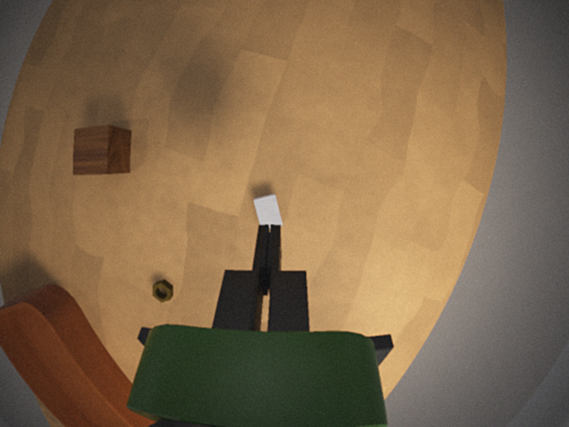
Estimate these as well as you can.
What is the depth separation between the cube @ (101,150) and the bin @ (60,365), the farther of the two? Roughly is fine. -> 0.07m, approximately.
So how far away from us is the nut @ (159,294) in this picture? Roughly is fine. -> About 0.22m from the camera.
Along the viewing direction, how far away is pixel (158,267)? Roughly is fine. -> The depth is 0.22m.
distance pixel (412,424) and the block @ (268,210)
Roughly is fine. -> About 2.12m, straight-line.
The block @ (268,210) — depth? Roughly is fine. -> Its depth is about 0.21m.
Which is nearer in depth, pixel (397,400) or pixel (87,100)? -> Pixel (87,100) is closest.
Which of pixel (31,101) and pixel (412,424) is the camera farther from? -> It would be pixel (412,424).
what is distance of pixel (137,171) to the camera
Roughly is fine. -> Around 0.21m.
